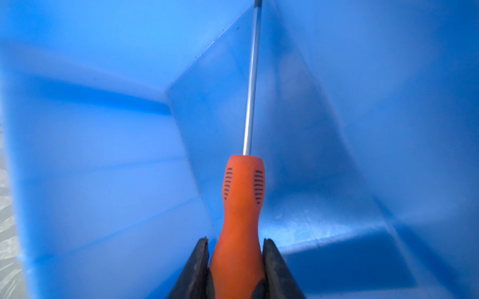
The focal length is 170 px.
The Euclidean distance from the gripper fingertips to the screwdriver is 24 mm.
